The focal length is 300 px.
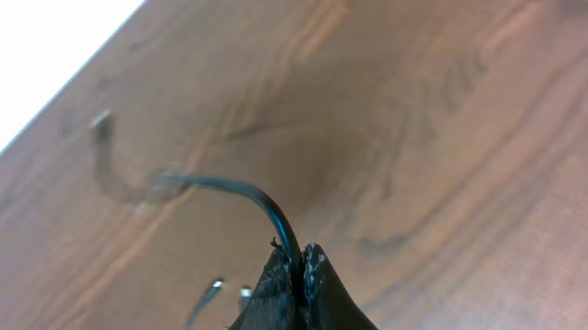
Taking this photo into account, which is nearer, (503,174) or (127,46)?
(503,174)

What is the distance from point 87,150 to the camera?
42.7 centimetres

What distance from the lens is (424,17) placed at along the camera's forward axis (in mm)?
343

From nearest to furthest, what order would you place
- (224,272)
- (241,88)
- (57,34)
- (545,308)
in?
(545,308) → (224,272) → (241,88) → (57,34)

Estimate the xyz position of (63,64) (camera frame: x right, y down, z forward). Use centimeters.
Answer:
(-37.9, -16.5, 48.3)

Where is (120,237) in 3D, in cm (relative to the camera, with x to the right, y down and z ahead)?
(-20.9, 8.7, 35.7)

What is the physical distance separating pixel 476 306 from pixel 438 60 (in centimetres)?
23.9

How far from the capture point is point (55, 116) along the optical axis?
18.74 inches

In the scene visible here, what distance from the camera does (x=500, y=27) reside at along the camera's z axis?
31.3 cm

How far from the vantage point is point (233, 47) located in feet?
1.362

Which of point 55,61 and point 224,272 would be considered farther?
point 55,61

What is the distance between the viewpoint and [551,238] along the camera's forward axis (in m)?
0.239

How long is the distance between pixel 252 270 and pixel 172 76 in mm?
302

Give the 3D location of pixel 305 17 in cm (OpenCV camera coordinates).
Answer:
(1.5, -19.5, 39.5)

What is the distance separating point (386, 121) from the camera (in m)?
0.312

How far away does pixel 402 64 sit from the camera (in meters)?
0.330

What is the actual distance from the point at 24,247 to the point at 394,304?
468 millimetres

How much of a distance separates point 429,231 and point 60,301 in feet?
1.369

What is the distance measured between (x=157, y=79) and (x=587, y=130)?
1.632 ft

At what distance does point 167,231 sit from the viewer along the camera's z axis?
1.118ft

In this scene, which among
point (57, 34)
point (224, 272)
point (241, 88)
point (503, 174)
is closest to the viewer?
point (503, 174)

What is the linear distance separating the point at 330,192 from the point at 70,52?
488mm

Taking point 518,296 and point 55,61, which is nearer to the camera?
point 518,296
